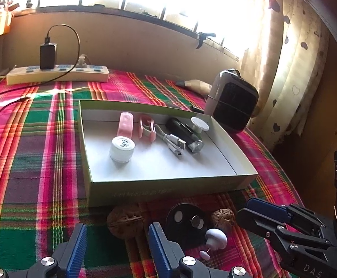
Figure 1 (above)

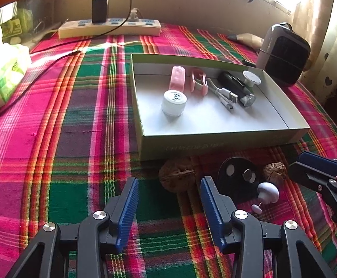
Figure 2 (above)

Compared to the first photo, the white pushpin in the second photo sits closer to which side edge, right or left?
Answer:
right
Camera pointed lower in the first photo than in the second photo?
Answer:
no
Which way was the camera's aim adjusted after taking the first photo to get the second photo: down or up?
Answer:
down
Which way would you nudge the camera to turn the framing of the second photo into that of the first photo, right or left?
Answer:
right
